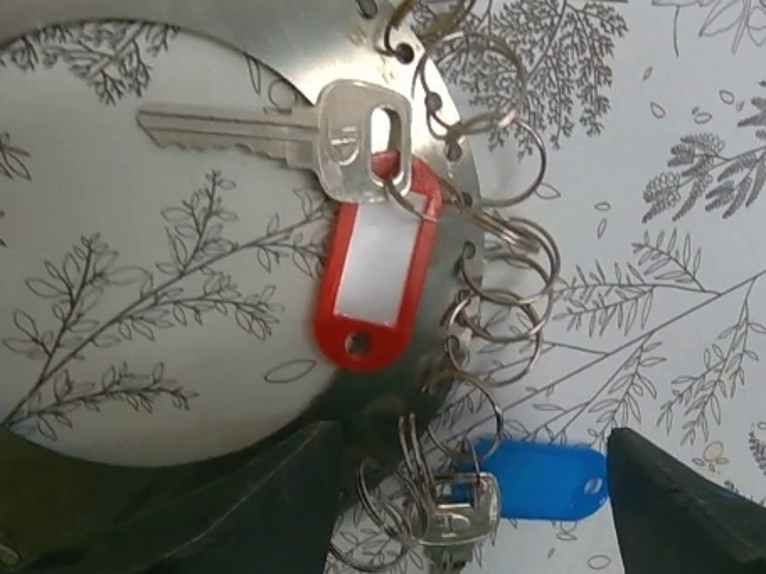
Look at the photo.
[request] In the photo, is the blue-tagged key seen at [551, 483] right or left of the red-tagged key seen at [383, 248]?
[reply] right
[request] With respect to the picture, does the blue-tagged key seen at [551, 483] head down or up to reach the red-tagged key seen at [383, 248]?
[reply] up
